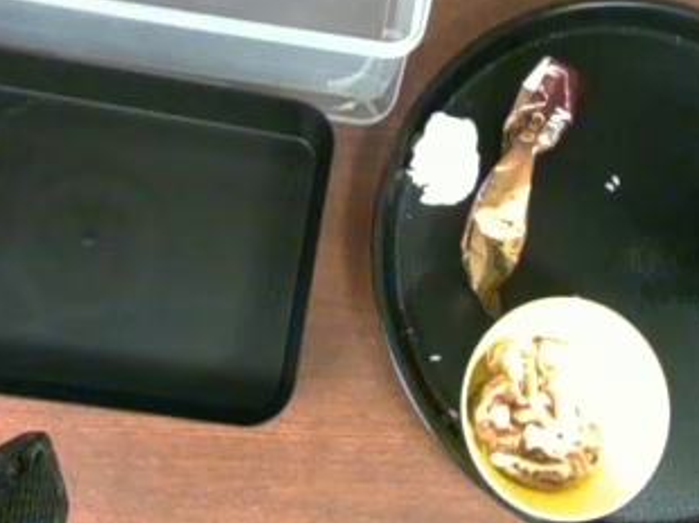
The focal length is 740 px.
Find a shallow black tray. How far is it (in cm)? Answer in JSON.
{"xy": [41, 233], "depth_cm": 42.6}
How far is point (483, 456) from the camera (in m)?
0.411
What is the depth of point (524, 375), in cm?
43.4
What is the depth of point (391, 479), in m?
0.428
